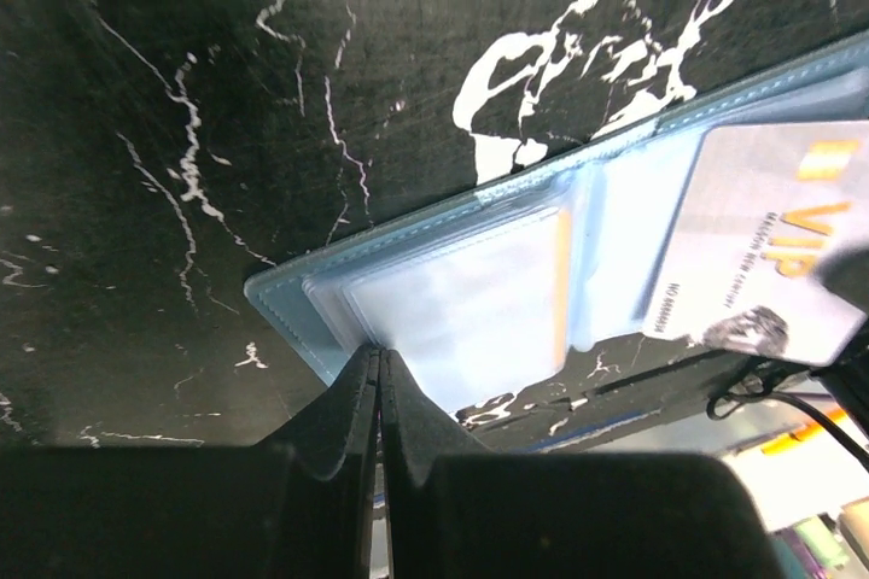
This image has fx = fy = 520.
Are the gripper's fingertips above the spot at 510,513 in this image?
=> yes
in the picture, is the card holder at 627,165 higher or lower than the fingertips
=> higher
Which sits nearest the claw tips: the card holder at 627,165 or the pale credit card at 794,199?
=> the card holder
